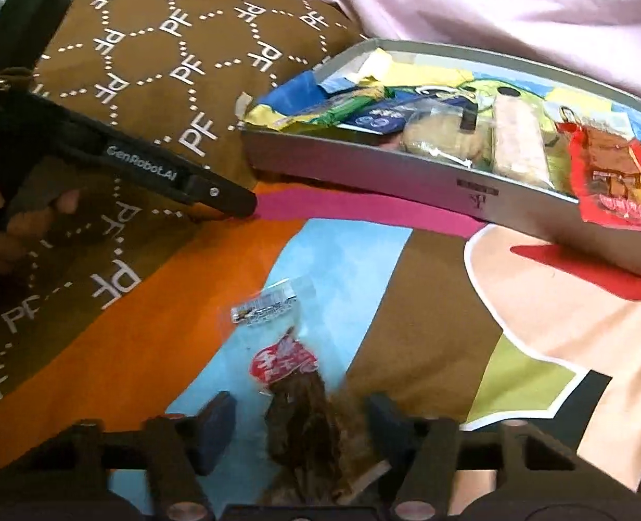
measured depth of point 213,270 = 9 inches
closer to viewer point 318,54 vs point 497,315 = Point 497,315
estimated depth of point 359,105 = 11 inches
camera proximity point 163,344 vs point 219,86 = Point 163,344
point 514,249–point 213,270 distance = 7 inches
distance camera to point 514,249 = 8 inches
